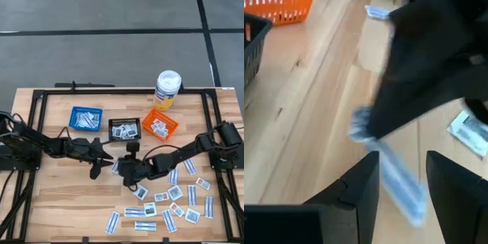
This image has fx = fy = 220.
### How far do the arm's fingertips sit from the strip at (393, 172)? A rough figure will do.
1 inch

